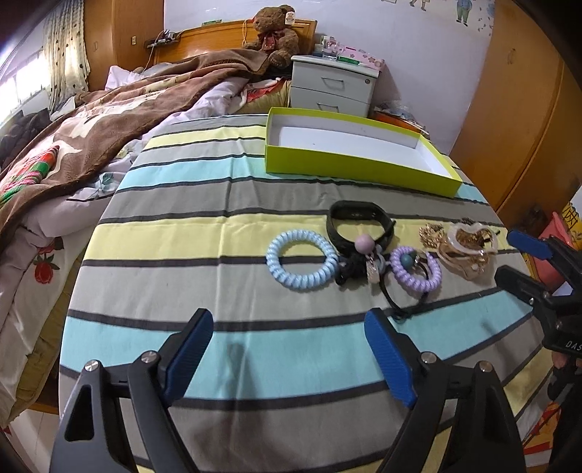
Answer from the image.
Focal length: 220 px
Compute the depth of the striped tabletop at pixel (291, 364) in camera coordinates.

Approx. 12.5 cm

How far off is the black wristband at pixel (358, 222) from the striped tabletop at pixel (291, 364)?

Approx. 14.0 cm

Compute the norm of the vector from the spot at pixel (395, 90) to the spot at pixel (242, 439).

Approx. 155.8 cm

For this image, determine the depth of the black wristband at pixel (358, 222).

Approx. 20.3 cm

I need to know which of the spot at pixel (242, 439) and the spot at pixel (365, 148) is farther from the camera.

The spot at pixel (365, 148)

